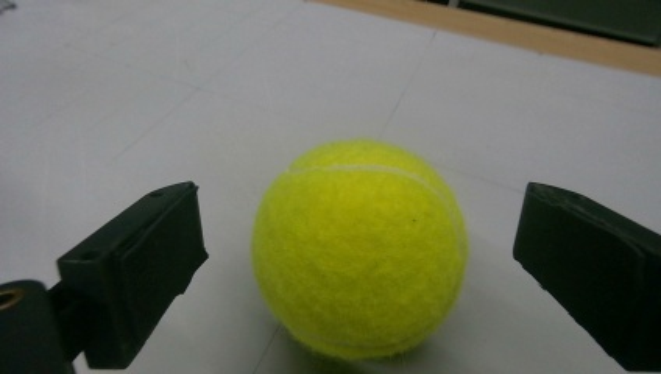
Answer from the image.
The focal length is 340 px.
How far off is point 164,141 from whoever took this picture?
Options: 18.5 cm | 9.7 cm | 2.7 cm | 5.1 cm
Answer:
18.5 cm
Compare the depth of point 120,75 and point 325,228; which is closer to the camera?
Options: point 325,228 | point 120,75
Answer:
point 325,228
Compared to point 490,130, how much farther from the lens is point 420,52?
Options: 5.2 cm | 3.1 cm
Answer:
5.2 cm
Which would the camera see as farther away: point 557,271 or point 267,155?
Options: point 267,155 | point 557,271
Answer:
point 267,155
